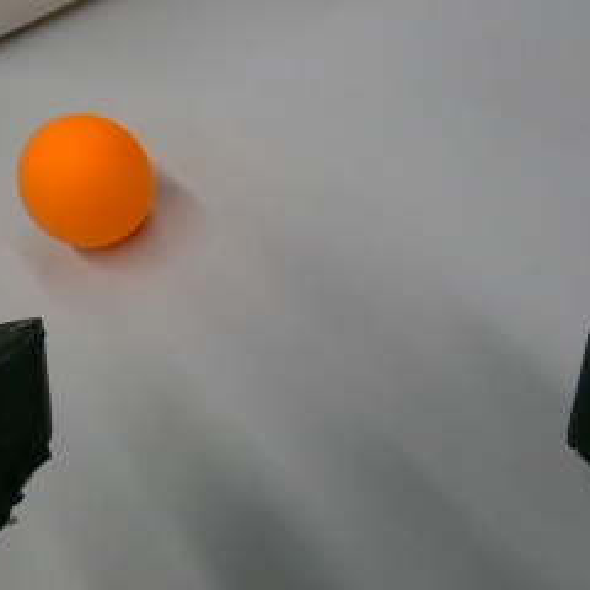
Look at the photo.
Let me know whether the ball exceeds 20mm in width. yes
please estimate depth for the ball It's about 149mm away.
